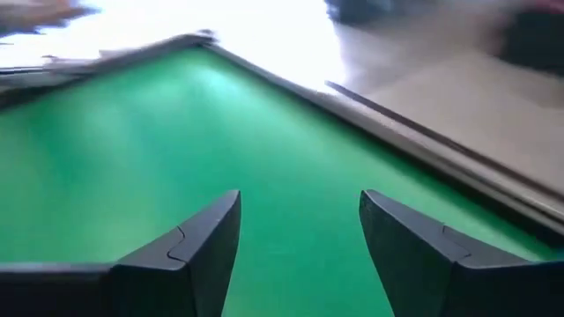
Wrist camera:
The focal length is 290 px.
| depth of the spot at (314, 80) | 42.5 centimetres |
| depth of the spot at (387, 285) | 8.8 centimetres |
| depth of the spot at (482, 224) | 23.0 centimetres |
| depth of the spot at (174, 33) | 64.3 centimetres |
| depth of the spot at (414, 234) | 7.2 centimetres |
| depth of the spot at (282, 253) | 23.4 centimetres |
